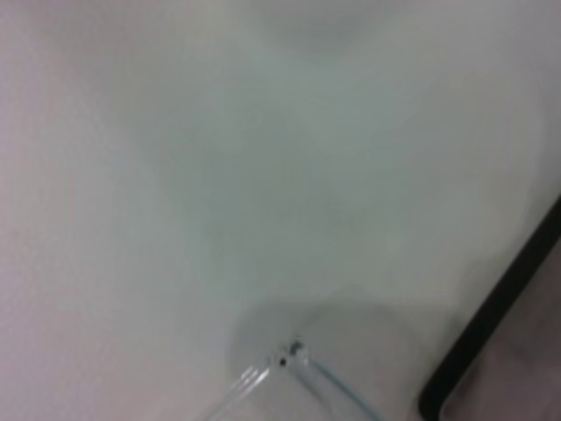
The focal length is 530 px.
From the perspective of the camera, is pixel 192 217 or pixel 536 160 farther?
pixel 536 160

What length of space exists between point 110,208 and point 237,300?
0.184 feet

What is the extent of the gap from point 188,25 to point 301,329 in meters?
0.119

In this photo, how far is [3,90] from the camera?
0.557 ft

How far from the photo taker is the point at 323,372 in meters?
0.208

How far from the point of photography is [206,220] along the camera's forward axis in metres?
0.192

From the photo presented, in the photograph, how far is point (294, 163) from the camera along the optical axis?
0.203 m

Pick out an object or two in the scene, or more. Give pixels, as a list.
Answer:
- clear glasses (294, 364)

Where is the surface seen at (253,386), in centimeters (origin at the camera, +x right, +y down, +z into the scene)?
(-1.2, 6.5, 19.9)

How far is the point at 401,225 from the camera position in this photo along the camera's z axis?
21.9 centimetres

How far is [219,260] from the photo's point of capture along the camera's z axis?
0.194 meters

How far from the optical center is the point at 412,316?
221 millimetres

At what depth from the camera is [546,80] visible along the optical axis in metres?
0.243

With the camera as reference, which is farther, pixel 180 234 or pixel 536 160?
pixel 536 160

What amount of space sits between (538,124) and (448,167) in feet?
0.170

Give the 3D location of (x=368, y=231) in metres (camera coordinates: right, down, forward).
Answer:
(0.033, 0.008, 0.214)

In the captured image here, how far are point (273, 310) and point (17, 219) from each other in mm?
93
